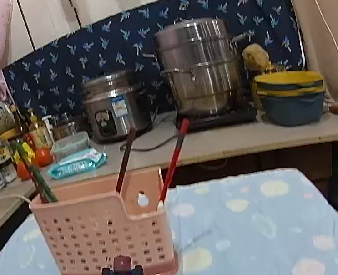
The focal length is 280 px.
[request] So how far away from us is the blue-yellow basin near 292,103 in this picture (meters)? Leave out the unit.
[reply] 0.785
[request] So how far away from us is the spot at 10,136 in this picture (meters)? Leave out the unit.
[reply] 1.160
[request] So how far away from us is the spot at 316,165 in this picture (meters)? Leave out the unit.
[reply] 0.845
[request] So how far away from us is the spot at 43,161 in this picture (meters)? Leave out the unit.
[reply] 1.029
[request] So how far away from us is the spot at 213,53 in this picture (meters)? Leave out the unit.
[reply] 0.892
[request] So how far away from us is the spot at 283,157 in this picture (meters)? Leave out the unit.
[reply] 0.839
